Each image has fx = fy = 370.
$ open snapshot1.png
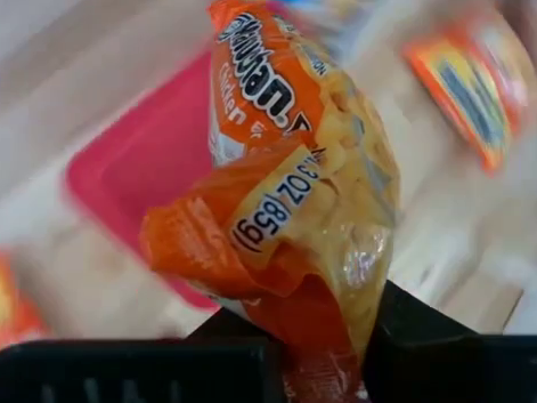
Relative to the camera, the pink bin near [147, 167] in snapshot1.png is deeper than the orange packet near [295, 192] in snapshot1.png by 22 centimetres.
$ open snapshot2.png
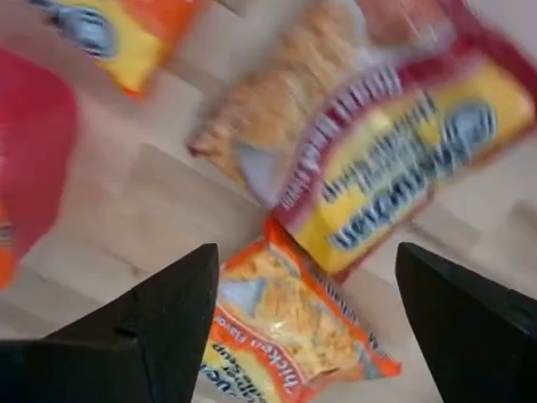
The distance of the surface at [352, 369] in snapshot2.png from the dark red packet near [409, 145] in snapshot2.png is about 14 centimetres.
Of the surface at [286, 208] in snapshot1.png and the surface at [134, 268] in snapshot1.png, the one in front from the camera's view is the surface at [286, 208] in snapshot1.png.
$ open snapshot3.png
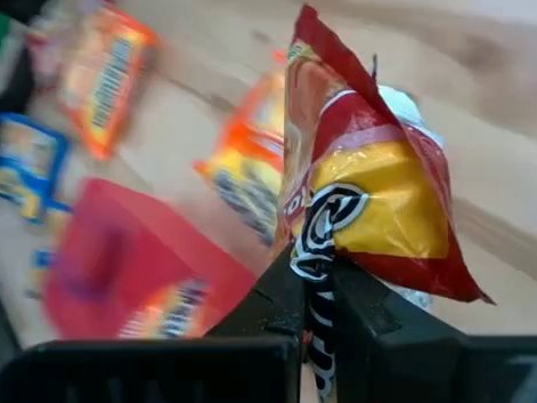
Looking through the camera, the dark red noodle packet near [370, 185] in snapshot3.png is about 9 centimetres away.
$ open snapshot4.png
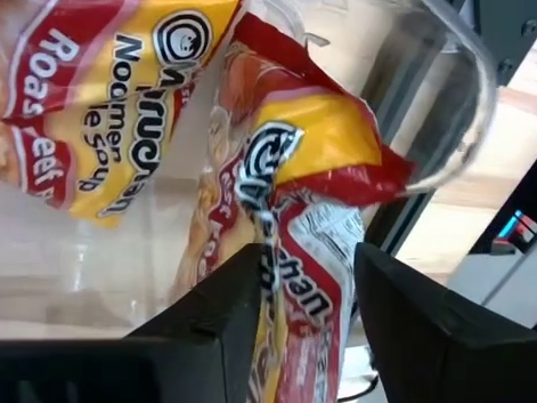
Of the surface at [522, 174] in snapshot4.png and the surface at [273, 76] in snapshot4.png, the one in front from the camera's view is the surface at [273, 76] in snapshot4.png.
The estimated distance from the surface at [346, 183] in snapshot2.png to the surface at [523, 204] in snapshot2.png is 11 centimetres.
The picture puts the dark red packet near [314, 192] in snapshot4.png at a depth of 10 centimetres.
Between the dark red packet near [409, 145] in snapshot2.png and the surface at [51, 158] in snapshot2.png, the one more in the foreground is the dark red packet near [409, 145] in snapshot2.png.
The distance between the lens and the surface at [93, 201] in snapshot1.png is 27 centimetres.
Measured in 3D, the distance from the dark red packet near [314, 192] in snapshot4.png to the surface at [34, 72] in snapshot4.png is 9 centimetres.
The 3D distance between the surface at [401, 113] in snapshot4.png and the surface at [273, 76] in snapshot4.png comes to 13 centimetres.
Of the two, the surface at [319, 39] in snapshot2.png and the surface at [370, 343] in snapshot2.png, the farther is the surface at [370, 343] in snapshot2.png.
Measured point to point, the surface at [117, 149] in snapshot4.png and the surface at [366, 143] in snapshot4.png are 9 centimetres apart.
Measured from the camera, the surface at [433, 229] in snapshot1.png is 38 centimetres away.
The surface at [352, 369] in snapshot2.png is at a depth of 22 centimetres.
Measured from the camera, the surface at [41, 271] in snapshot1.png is 26 centimetres away.
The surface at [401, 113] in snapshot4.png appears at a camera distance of 21 centimetres.
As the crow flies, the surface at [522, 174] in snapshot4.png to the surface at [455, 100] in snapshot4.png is 14 centimetres.
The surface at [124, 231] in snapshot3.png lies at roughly 34 centimetres from the camera.
